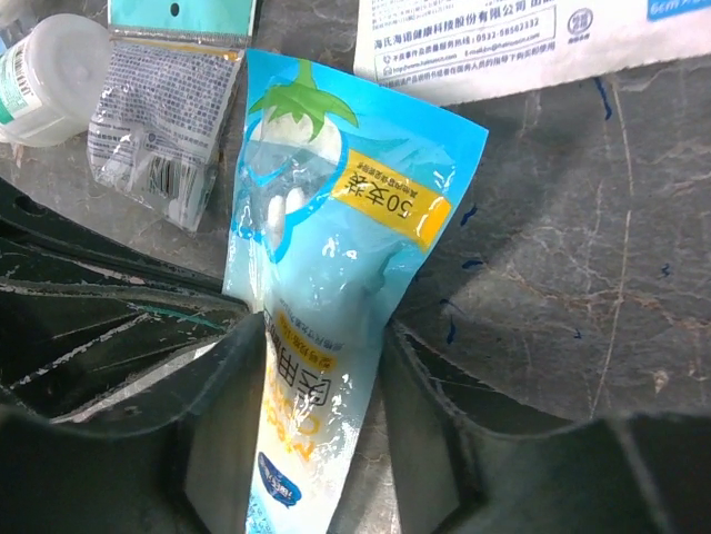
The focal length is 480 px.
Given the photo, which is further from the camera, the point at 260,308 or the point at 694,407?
the point at 260,308

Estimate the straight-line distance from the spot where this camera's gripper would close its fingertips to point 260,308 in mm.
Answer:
21

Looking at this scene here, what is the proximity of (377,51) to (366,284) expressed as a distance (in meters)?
0.064

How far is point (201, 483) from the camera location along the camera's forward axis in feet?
0.222

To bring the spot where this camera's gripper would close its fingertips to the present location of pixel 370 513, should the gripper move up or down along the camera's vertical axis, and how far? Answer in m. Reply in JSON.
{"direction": "down", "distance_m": 0.067}

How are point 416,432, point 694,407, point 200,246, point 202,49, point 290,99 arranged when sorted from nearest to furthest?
point 416,432
point 694,407
point 290,99
point 202,49
point 200,246

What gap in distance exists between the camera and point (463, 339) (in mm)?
141

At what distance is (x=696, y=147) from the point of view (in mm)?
109

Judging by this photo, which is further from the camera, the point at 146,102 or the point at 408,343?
the point at 146,102

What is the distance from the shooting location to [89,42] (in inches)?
7.71

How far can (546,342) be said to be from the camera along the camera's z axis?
0.129 m

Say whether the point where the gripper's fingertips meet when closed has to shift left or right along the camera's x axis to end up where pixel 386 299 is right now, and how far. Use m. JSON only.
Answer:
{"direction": "right", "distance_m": 0.019}

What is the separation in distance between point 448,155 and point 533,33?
32 millimetres

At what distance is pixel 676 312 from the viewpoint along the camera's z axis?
113 mm

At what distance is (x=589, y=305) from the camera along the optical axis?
12.2 centimetres

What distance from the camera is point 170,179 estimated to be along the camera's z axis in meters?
0.186

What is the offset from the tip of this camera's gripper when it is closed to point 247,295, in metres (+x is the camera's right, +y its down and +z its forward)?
(-0.026, -0.008, 0.012)

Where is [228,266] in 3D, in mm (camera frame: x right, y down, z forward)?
(-45, 0, 165)

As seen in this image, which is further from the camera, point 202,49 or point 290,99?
point 202,49

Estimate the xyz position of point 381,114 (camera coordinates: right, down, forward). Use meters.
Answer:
(0.006, -0.039, 0.122)

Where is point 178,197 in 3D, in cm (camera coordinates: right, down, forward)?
(-7.0, -2.7, 18.6)

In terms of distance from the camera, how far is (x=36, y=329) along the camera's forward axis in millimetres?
148

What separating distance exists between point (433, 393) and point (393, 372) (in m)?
0.028

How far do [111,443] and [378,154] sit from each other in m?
0.095

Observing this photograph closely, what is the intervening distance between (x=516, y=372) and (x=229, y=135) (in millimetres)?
135

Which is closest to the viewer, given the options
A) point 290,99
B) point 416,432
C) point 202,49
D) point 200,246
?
point 416,432
